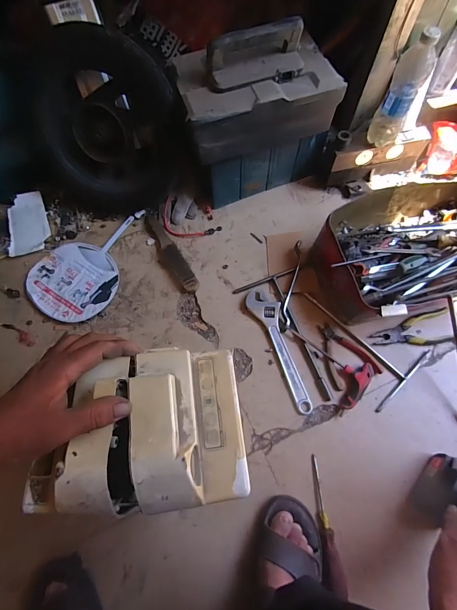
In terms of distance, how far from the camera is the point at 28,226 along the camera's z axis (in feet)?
2.76

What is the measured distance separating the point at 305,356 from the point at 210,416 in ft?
1.30

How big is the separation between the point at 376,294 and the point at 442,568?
1.400ft

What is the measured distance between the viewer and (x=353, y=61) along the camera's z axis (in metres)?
0.71

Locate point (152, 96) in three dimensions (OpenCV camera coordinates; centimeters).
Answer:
(-16.0, -43.8, 67.1)

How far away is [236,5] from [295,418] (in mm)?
963

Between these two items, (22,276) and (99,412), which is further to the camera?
(22,276)

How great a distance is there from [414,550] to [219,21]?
122.9cm

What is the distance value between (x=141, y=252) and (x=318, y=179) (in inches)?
20.50

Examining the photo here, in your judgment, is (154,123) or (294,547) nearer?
(294,547)

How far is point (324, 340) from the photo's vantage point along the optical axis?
2.332 ft

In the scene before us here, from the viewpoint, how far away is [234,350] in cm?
71.7

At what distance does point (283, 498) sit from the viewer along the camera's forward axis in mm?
582

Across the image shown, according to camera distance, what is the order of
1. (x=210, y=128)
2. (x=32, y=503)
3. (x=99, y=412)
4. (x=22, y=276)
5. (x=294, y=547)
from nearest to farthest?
(x=99, y=412) < (x=32, y=503) < (x=294, y=547) < (x=210, y=128) < (x=22, y=276)

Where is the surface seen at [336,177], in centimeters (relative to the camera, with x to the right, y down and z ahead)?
(28.4, -33.6, 84.2)

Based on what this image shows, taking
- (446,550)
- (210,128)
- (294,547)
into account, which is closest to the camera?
(446,550)

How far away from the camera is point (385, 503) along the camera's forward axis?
1.978 ft

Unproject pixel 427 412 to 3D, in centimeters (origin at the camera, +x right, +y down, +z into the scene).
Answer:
(40.7, 22.0, 65.5)

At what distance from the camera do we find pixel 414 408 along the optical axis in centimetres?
65.7

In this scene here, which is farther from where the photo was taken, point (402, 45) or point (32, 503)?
point (402, 45)

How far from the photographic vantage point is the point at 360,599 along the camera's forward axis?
541mm

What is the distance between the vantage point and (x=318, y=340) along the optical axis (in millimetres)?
712

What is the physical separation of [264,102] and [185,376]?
55.0cm
